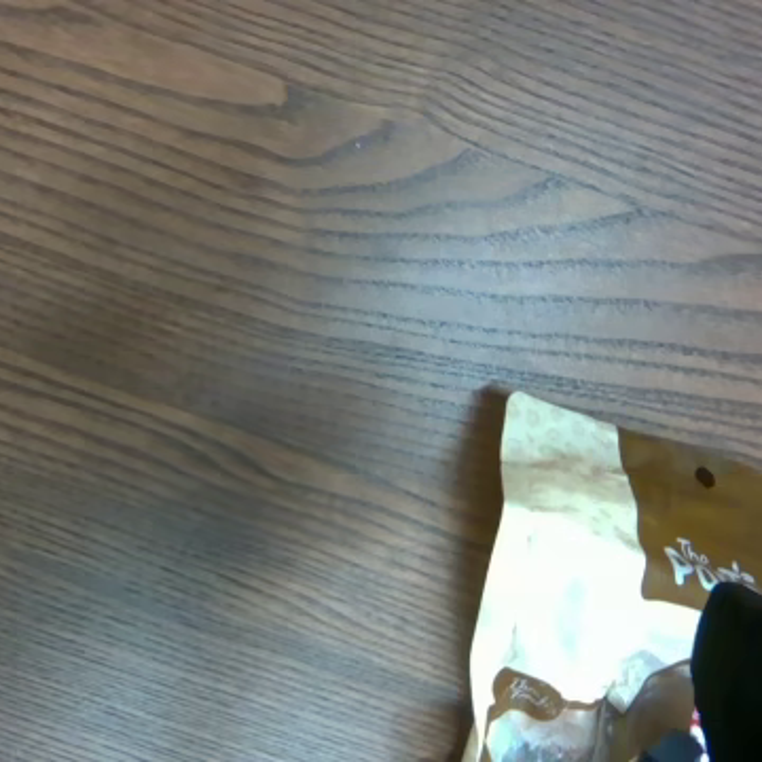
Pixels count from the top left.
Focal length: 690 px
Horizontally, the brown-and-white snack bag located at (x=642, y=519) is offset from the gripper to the right.
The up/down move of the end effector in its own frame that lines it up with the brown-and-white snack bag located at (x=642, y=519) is 7 centimeters down.
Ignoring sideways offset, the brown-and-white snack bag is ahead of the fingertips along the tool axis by 11 centimeters.
